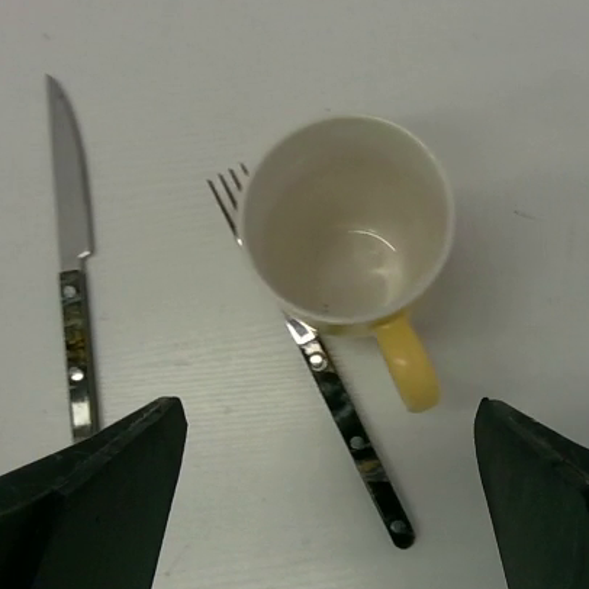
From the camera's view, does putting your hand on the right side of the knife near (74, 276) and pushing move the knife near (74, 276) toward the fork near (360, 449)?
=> no
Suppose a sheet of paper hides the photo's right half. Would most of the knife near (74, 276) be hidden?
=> no
